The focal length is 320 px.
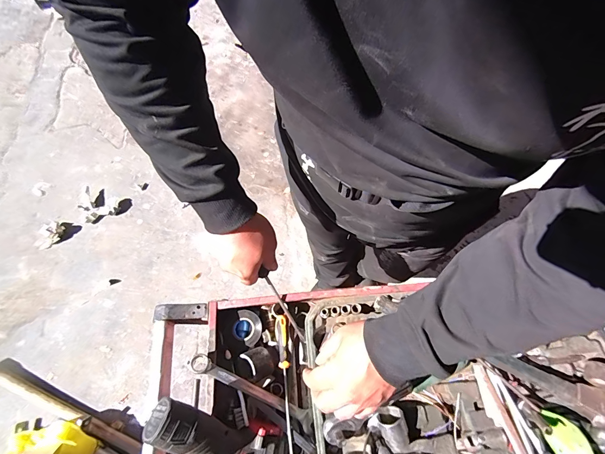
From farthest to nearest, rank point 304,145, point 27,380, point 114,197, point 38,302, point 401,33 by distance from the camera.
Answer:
point 114,197 > point 38,302 > point 27,380 > point 304,145 > point 401,33

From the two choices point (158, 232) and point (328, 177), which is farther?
point (158, 232)

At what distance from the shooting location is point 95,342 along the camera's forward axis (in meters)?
1.257

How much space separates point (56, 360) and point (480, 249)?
1535 mm

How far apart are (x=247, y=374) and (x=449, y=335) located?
1.102 ft

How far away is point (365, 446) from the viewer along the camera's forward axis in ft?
1.550

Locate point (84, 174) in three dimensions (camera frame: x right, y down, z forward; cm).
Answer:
(-110.2, -26.8, 160.0)

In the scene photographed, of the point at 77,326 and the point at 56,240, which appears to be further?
the point at 56,240

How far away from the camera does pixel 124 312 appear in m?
1.300

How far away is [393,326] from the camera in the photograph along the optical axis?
37.7cm

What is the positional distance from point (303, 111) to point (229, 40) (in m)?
2.014

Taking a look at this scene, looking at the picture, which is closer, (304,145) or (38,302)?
(304,145)

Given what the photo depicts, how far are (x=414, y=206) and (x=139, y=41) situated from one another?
0.316 meters

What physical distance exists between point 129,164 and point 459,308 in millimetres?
1752

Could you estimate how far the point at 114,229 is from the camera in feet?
4.801

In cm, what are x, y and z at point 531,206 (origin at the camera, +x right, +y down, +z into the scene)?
(24.2, -2.2, 33.3)

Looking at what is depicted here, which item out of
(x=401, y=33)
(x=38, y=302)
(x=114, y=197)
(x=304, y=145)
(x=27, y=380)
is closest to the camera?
(x=401, y=33)

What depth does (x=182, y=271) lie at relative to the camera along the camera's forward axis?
1392mm

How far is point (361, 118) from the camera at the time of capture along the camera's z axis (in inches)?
9.46

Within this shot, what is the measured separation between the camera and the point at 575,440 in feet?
1.425

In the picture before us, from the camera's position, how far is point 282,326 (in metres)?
0.541

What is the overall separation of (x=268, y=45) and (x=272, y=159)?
4.782 feet

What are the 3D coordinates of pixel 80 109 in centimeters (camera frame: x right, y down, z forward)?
(-126.6, -67.1, 180.2)
